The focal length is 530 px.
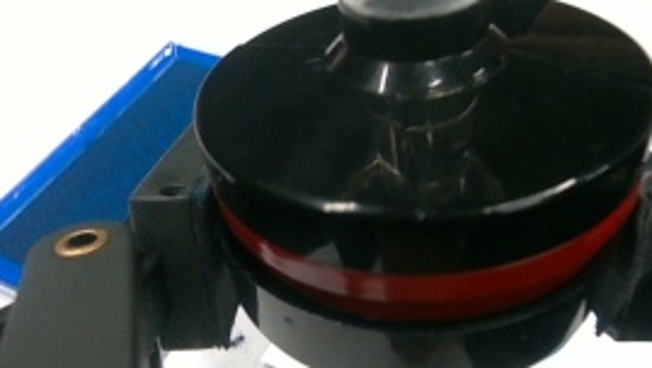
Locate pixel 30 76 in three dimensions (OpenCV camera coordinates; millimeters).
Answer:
(-159, -58, 293)

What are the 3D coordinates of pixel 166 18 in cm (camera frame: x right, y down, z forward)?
(-9.3, -9.7, 31.4)

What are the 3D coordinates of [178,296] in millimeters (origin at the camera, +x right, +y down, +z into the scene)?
(-22, 17, 82)

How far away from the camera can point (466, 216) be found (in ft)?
0.195

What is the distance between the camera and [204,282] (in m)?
0.081

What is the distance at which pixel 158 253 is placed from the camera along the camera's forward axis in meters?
0.080

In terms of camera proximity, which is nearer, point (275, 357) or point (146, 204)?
point (146, 204)

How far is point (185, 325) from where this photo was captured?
0.084 m

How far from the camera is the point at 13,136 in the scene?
0.864 feet

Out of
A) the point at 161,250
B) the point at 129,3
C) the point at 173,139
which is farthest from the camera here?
the point at 129,3

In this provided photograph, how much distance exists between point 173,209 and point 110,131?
174 mm

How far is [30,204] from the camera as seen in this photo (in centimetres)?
21.3

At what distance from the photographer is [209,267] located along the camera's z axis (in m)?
0.081

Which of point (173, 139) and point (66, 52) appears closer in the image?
point (173, 139)

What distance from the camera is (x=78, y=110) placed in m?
0.271

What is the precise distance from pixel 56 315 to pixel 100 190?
16.1cm

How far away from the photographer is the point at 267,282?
0.074 meters

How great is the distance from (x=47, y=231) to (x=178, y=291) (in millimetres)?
147

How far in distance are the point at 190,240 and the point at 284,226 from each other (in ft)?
0.061

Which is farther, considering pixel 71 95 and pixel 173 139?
pixel 71 95

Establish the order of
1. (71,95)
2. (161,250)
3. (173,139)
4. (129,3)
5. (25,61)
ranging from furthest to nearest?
1. (129,3)
2. (25,61)
3. (71,95)
4. (173,139)
5. (161,250)

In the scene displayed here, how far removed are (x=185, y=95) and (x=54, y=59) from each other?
0.355 feet

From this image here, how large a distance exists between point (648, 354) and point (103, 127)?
22.7cm
